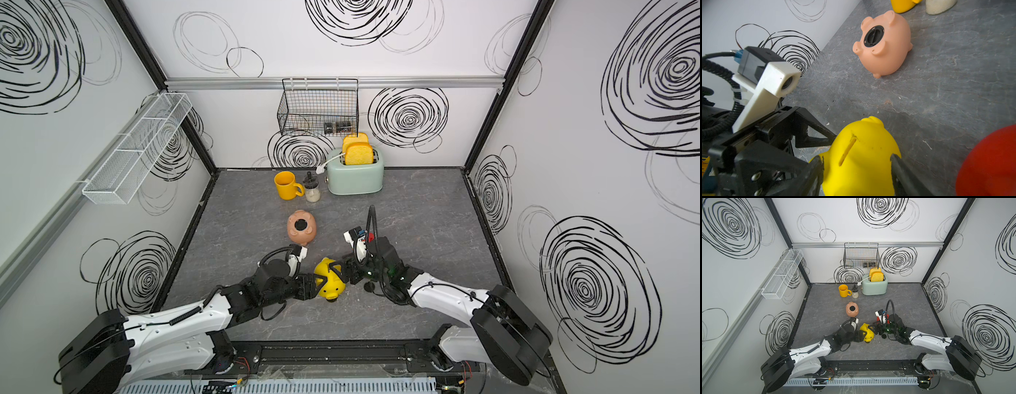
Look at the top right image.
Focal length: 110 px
[request] Can you tell me the distance from the gripper's fingers to the pink piggy bank near (886, 43)? [centimeters]
[reply] roughly 17.0cm
[request] Give me the depth of the black plug near (873, 35). [centimeters]
[reply] roughly 21.4cm
[request] Looking at the gripper, is the black plug near (873, 35) off to its left or its right?
[reply] right
